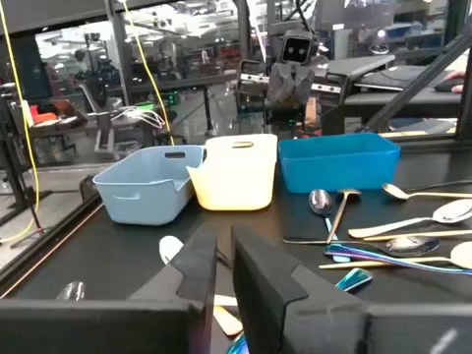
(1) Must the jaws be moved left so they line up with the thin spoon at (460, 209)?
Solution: no
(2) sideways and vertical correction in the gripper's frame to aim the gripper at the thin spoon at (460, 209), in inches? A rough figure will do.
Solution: 13 inches to the right, 5 inches down
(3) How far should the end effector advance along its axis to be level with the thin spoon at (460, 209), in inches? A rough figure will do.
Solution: 11 inches
